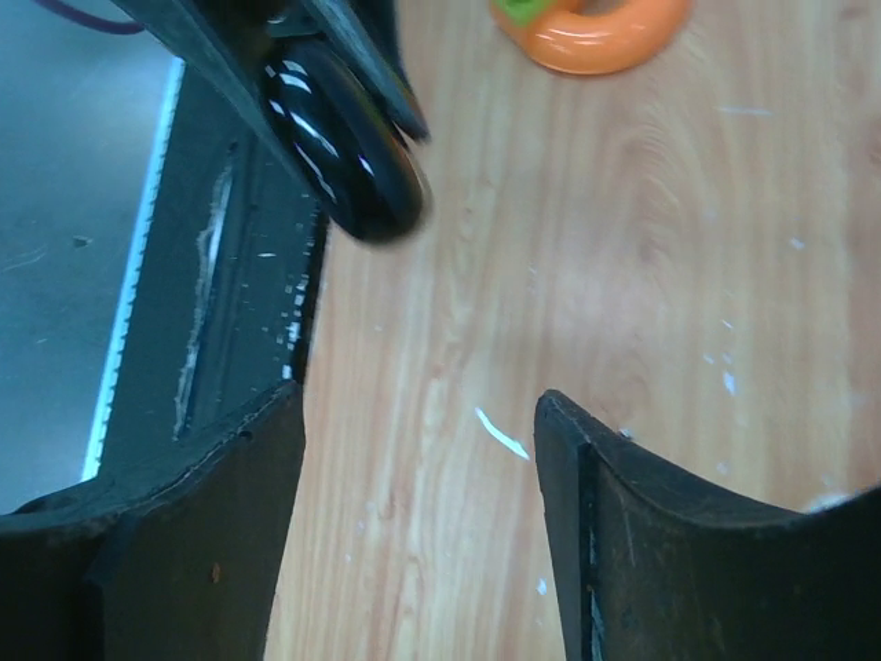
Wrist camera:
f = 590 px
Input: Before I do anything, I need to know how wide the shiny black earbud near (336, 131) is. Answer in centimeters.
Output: Roughly 2.2 centimeters
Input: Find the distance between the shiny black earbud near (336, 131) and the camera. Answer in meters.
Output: Roughly 0.127 meters
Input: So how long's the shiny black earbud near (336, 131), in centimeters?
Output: Roughly 5.4 centimeters
